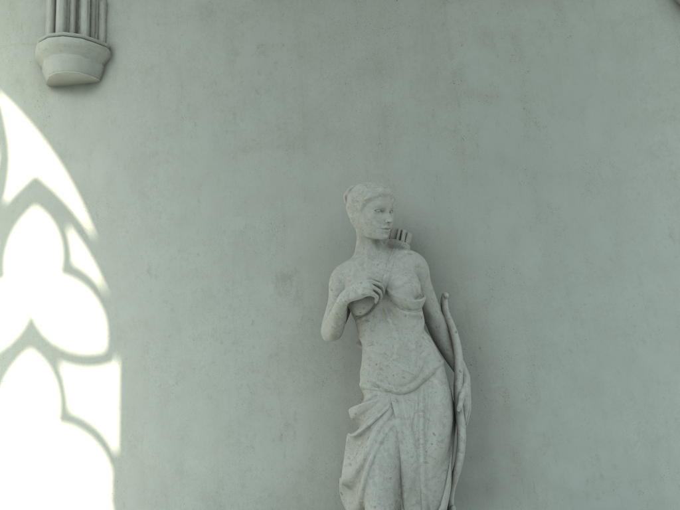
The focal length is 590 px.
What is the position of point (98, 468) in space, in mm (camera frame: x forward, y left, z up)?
(3930, 1611, -1425)

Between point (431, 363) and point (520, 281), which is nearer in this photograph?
point (431, 363)

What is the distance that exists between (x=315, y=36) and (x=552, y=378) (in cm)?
287

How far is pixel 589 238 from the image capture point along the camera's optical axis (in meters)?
3.86

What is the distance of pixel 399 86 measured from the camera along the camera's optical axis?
416 cm

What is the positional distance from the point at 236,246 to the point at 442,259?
1.42 metres

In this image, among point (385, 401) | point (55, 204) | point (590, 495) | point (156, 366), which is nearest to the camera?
point (385, 401)

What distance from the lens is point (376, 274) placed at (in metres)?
3.44

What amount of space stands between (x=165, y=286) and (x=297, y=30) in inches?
81.7

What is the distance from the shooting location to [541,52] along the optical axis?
4.10 metres

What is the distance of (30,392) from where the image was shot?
4063 millimetres

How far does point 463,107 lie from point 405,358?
1.85 metres

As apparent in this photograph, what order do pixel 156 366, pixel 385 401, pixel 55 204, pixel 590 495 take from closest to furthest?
pixel 385 401 → pixel 590 495 → pixel 156 366 → pixel 55 204

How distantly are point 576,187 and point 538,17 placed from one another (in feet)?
4.12

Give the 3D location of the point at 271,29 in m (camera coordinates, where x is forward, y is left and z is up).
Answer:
(4.33, 0.50, 1.66)

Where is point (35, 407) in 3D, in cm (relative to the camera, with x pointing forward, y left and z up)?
(404, 209, -105)

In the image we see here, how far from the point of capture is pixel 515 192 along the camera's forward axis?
395cm

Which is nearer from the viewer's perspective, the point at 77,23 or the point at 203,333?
the point at 203,333

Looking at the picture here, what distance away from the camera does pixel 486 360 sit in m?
3.80

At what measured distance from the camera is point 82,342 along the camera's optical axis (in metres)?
4.09

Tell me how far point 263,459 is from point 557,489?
6.08 feet

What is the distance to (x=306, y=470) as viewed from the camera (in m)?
3.80

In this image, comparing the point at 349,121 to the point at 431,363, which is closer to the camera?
the point at 431,363
